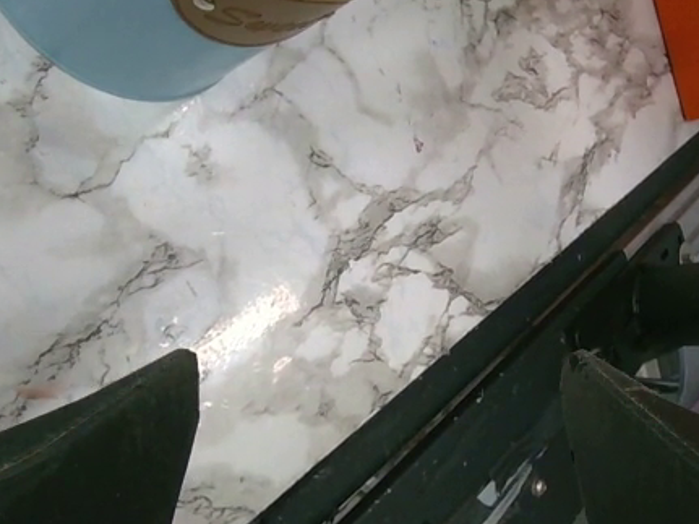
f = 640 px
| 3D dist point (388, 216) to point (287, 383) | 4.1 in |
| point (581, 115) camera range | 18.2 in |
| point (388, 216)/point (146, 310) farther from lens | point (388, 216) |
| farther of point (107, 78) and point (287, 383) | point (287, 383) |
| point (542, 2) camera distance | 17.5 in |
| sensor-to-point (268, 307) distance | 11.1 in |
